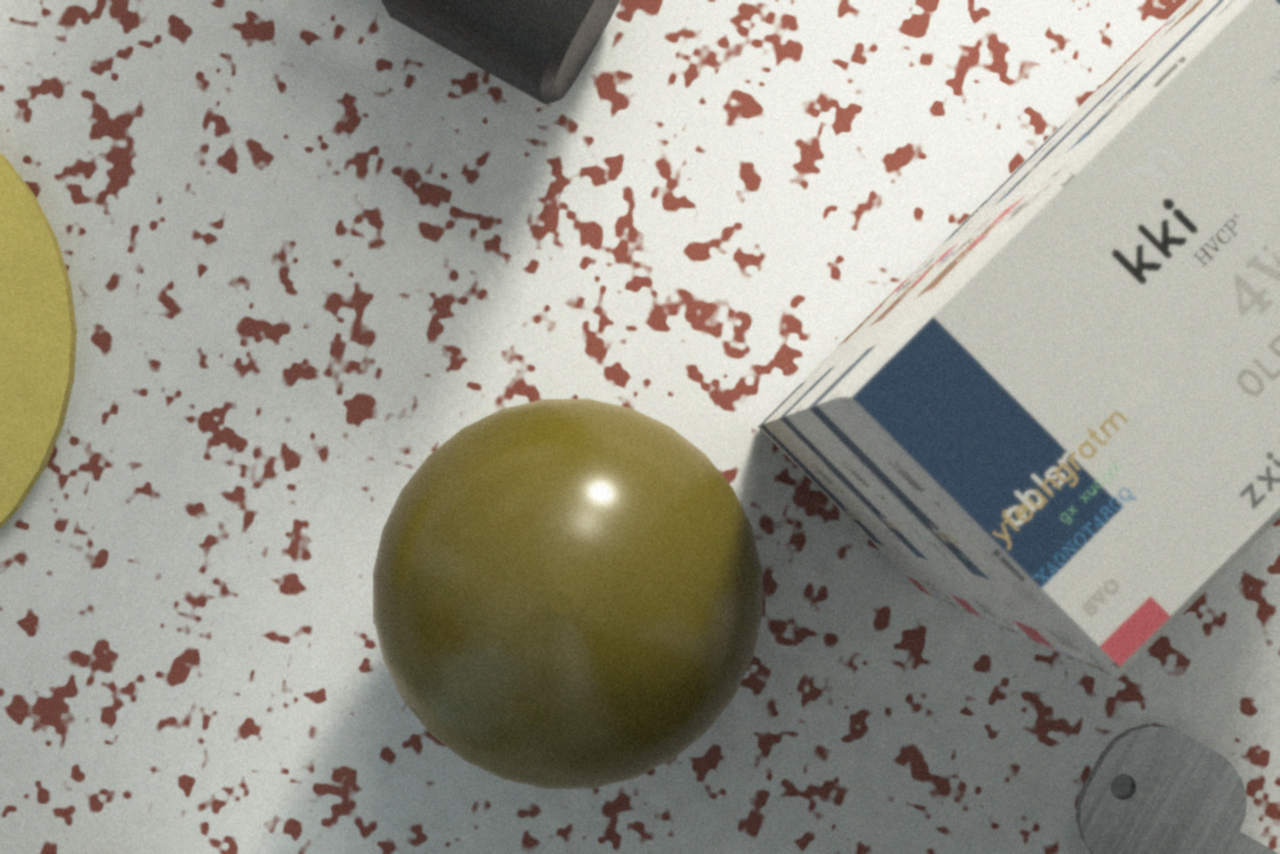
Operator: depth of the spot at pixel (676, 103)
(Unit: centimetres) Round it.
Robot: 39
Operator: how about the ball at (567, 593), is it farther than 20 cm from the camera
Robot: Yep.
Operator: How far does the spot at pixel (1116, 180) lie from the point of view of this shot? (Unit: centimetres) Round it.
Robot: 23
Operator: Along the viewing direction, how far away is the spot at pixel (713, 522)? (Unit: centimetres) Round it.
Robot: 34
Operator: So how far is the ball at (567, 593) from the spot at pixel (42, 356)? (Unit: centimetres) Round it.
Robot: 10
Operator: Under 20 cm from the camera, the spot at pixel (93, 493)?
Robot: Nope.
